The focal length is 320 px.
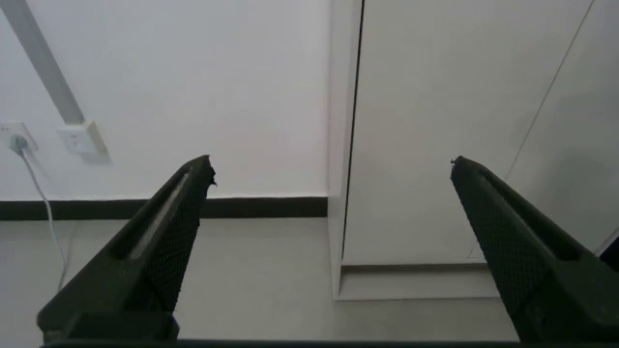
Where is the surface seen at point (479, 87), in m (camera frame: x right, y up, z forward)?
(0.178, 0.094, 0.319)

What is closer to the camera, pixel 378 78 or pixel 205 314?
pixel 378 78

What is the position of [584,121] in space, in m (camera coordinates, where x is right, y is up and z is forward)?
(0.314, 0.064, 0.347)

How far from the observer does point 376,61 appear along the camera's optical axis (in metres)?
0.298

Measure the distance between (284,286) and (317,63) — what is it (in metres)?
0.405

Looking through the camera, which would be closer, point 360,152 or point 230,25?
point 360,152

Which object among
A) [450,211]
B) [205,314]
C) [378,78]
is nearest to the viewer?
[378,78]

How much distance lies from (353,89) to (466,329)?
0.476 meters

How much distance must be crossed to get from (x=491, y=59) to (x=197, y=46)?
16.45 inches

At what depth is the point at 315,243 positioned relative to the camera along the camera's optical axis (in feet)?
2.143

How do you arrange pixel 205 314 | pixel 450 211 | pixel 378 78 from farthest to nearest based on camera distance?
1. pixel 205 314
2. pixel 450 211
3. pixel 378 78

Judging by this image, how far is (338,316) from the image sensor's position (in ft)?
1.803

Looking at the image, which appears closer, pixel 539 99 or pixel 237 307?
pixel 539 99

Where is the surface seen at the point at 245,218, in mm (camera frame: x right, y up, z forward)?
(-136, -90, 699)

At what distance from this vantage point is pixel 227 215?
69.1 cm

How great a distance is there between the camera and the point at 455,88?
319 millimetres

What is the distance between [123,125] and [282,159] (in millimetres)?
301

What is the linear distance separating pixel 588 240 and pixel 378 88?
0.447m

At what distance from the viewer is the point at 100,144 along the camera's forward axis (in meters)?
0.593

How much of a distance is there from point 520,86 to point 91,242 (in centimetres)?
79.6

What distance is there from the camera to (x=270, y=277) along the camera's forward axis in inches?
23.70

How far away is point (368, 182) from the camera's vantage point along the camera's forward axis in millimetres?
389

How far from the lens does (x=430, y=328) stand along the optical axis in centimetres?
53.7
